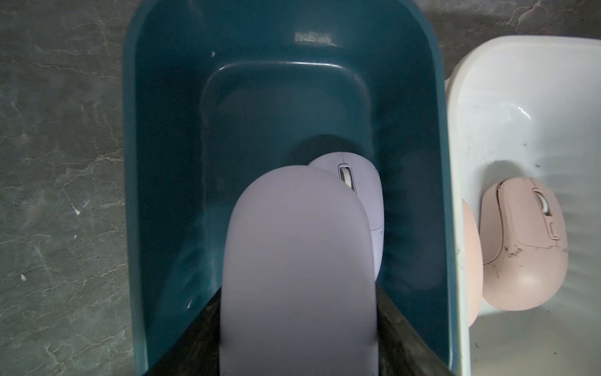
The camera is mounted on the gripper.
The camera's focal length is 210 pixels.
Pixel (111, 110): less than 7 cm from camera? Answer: No
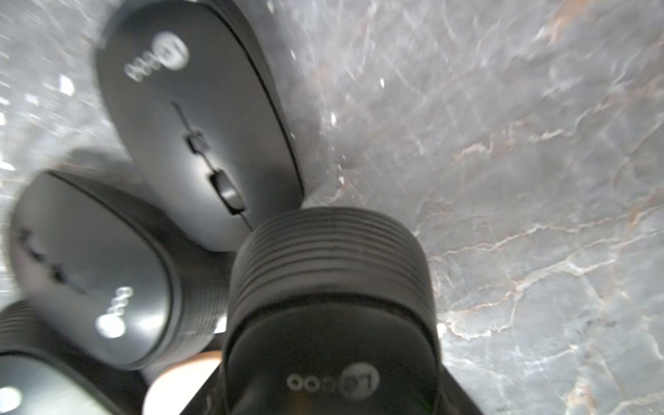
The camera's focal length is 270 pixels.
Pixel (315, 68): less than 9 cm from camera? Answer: No
